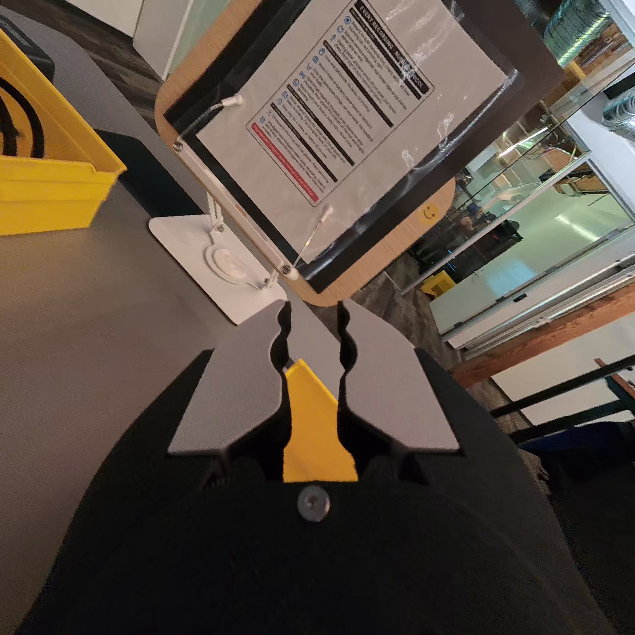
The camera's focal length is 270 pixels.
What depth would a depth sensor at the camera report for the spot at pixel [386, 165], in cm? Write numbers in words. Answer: thirty-one centimetres
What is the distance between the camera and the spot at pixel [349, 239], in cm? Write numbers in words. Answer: thirty-three centimetres
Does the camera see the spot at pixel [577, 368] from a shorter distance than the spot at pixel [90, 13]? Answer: no
